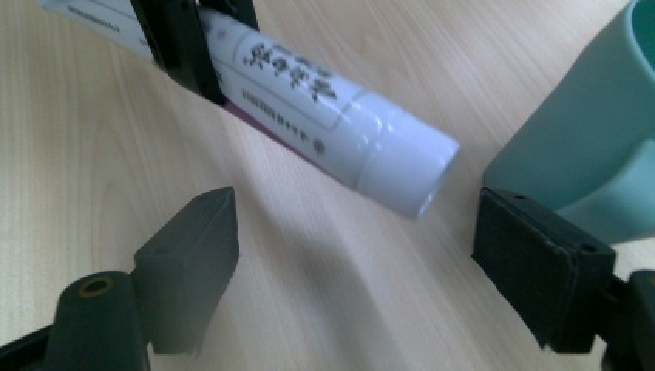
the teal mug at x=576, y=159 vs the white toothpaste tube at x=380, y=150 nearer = the white toothpaste tube
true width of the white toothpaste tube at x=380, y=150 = 0.027 m
